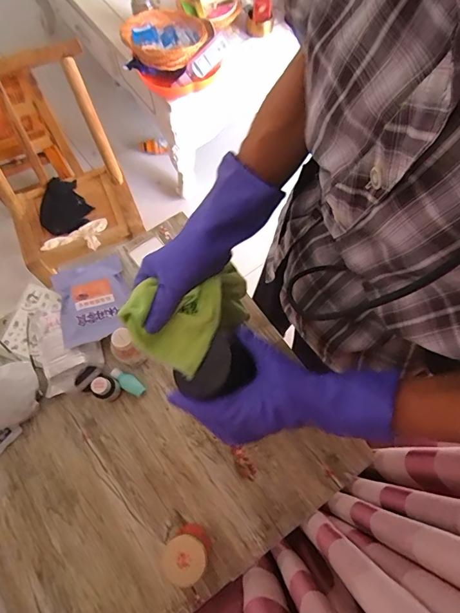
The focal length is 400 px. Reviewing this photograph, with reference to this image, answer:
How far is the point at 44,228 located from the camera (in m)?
1.30

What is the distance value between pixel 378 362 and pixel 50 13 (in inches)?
94.01

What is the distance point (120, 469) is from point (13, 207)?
3.030 feet

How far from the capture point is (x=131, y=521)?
0.74 metres

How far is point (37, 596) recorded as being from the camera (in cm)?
70.2

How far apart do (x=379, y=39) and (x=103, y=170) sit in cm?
120.5

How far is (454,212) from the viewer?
0.761 feet

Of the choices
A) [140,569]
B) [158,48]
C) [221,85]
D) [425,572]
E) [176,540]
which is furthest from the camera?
[221,85]

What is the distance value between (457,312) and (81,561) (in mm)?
763

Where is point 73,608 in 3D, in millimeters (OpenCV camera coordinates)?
(-273, 529, 692)

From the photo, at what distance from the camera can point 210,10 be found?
1.31 m

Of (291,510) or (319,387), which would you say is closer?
(319,387)

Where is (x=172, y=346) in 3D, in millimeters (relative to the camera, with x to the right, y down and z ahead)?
(-65, 45, 445)

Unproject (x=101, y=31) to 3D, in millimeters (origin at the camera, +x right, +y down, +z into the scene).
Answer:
(-491, -1049, 1511)

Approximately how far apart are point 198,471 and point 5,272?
1.41m

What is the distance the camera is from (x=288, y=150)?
0.45 meters

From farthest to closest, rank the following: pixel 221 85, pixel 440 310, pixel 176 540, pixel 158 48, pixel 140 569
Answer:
pixel 221 85
pixel 158 48
pixel 140 569
pixel 176 540
pixel 440 310

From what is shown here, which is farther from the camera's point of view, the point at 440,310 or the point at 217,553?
the point at 217,553

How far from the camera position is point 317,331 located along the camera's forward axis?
1.714 feet

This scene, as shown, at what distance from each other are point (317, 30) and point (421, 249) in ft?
0.60

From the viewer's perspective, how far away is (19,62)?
40.30 inches

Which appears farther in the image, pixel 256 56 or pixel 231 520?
pixel 256 56

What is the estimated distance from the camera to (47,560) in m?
0.72
